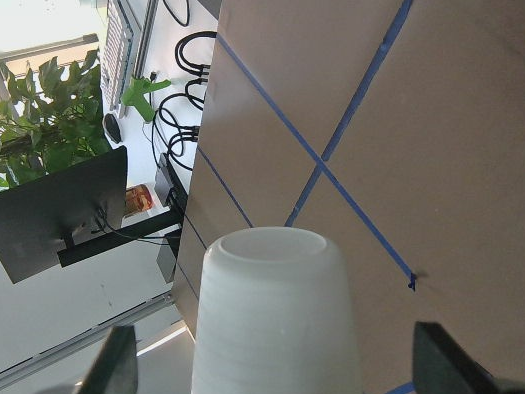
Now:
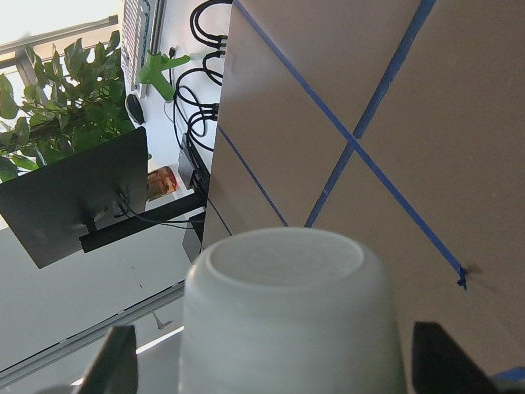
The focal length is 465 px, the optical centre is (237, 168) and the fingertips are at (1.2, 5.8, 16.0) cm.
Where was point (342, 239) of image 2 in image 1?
[312, 234]
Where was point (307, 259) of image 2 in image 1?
[287, 245]
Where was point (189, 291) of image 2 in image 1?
[207, 266]
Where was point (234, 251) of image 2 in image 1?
[237, 241]
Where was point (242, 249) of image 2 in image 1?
[242, 239]
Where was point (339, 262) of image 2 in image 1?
[309, 247]
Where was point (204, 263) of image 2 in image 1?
[217, 247]
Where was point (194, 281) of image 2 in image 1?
[211, 259]
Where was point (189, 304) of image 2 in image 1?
[208, 275]
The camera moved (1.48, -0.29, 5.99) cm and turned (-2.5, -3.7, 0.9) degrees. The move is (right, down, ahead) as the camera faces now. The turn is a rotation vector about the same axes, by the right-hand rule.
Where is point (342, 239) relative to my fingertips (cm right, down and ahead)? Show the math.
Match in image 1: (312, 234)
Lens distortion: small
Without the rotation = (312, 234) rotated by (2.5, 3.7, -0.9) degrees = (344, 213)
Parallax in y = 213 - 239 = -26 px
Pixels from centre = 213 - 168 = 45 px
Depth = (focal length · move down - pixels from centre · move ahead) / parallax = (465 · (-0.29) - 45 · 5.99) / (-26) = (-134.85 - 269.55) / (-26) = -404.4 / (-26) = 15.6 cm
Right of the camera = (x - centre x) · depth / focal length = (342 - 237) · 15.6 / 465 = 3.5 cm
Down from the camera = (y - centre y) · depth / focal length = (239 - 168) · 15.6 / 465 = 2.4 cm
From the fingertips = (right, down, depth) - fingertips = (3.5, 2.4, 15.6) - (1.2, 5.8, 16.0) = (2.3, -3.4, -0.4) cm
Between the fingers? no
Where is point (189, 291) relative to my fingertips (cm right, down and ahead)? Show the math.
Match in image 1: (207, 266)
Lens distortion: small
Without the rotation = (207, 266) rotated by (2.5, 3.7, -0.9) degrees = (239, 245)
Parallax in x = 239 - 189 = 50 px
Pixels from centre = 239 - 237 = 2 px
Depth = (focal length · move right - pixels from centre · move ahead) / parallax = (465 · 1.48 - 2 · 5.99) / 50 = (688.2 - 11.98) / 50 = 676.22 / 50 = 13.5 cm
Right of the camera = (x - centre x) · depth / focal length = (189 - 237) · 13.5 / 465 = -1.4 cm
Down from the camera = (y - centre y) · depth / focal length = (291 - 168) · 13.5 / 465 = 3.6 cm
From the fingertips = (right, down, depth) - fingertips = (-1.4, 3.6, 13.5) - (1.2, 5.8, 16.0) = (-2.6, -2.2, -2.5) cm
Between the fingers? no
